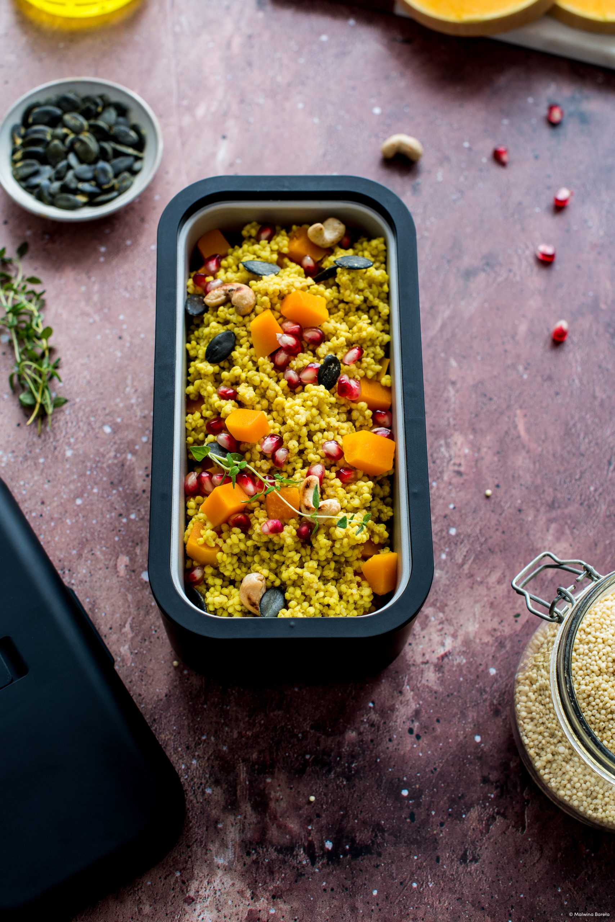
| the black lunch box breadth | 11.0cm. |
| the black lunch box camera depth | 41.5cm. |
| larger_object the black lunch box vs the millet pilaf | The black lunch box. |
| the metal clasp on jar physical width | 3.4cm. |
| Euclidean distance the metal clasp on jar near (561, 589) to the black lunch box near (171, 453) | 17.1cm. |
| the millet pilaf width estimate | 8.6cm. |
